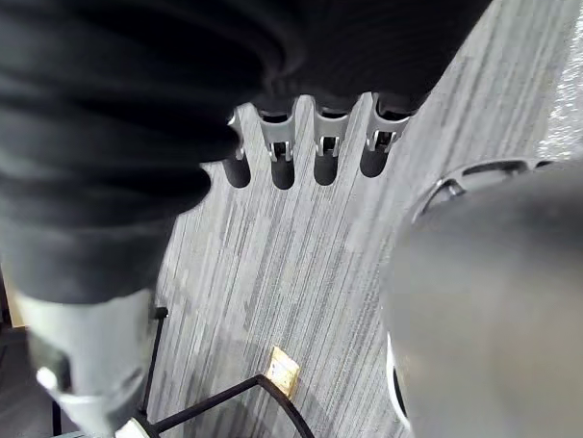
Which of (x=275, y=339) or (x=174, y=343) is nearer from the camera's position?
(x=275, y=339)

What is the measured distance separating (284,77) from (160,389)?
1574 millimetres

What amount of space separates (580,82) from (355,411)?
760mm

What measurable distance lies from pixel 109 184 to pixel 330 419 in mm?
852

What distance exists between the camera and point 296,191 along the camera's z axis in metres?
0.803

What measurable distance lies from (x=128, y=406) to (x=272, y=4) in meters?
0.100

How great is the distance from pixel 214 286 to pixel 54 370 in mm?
1031

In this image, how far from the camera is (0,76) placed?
0.039 metres

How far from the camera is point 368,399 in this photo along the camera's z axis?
2.167 feet

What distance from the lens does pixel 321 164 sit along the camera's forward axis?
17.4 cm

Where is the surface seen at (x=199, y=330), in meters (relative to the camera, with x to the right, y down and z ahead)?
(-0.354, 0.430, 1.090)

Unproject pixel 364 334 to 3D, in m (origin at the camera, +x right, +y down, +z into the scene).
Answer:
(0.168, 0.269, 0.675)

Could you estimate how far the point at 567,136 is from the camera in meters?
0.468

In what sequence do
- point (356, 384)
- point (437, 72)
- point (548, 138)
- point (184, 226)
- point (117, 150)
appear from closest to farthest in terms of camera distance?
1. point (117, 150)
2. point (437, 72)
3. point (548, 138)
4. point (356, 384)
5. point (184, 226)

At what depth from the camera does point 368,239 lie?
66.4 cm

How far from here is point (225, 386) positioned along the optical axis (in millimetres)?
981

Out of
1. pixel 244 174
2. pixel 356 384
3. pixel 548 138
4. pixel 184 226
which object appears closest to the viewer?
pixel 244 174

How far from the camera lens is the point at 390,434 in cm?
62.6

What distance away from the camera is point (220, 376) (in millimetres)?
998

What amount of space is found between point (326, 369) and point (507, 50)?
0.758m

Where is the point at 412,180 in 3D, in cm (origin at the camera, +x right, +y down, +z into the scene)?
(24.6, -7.8, 60.8)

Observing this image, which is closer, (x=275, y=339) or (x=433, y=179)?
(x=433, y=179)

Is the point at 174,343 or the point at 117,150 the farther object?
the point at 174,343
